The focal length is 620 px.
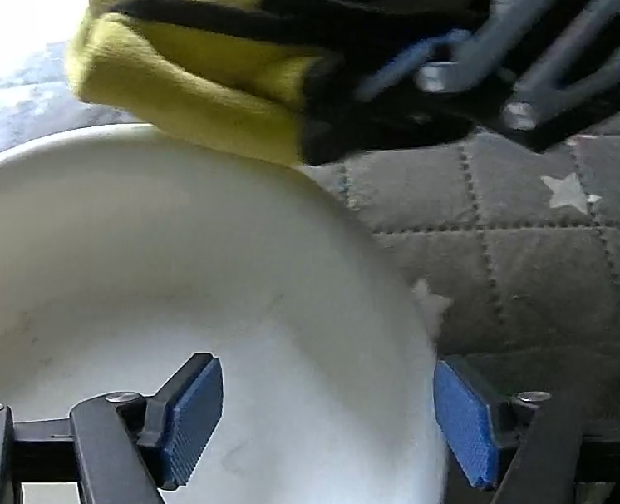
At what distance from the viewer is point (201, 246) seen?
0.19m

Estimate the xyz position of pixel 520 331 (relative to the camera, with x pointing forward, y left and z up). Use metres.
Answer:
(0.191, -0.067, -0.026)

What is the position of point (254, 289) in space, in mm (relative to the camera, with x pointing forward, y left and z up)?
(182, 16, -11)

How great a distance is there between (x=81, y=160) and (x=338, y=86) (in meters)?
0.09

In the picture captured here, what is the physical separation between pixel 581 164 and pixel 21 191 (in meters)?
0.21

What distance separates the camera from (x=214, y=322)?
18.6 cm

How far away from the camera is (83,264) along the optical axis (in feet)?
0.65

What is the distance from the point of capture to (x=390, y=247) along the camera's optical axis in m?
0.21

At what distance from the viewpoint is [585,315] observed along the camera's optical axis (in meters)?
0.19

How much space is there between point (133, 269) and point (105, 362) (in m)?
0.03

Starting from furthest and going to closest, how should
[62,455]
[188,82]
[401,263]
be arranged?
[401,263]
[188,82]
[62,455]

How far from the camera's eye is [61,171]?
193 millimetres

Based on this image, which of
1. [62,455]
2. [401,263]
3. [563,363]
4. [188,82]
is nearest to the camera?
[62,455]

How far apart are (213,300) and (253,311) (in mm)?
14

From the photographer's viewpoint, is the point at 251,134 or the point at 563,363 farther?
the point at 563,363

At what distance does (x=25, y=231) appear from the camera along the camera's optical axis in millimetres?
195

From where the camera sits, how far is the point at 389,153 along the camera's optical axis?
234 mm

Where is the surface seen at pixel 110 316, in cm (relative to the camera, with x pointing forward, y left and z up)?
(19.7, 6.6, -2.2)

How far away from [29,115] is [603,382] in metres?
0.30

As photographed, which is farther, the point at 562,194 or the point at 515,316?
the point at 562,194

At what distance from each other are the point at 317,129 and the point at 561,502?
10.5 centimetres

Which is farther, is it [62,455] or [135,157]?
[135,157]

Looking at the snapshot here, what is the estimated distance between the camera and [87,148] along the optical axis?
191 millimetres
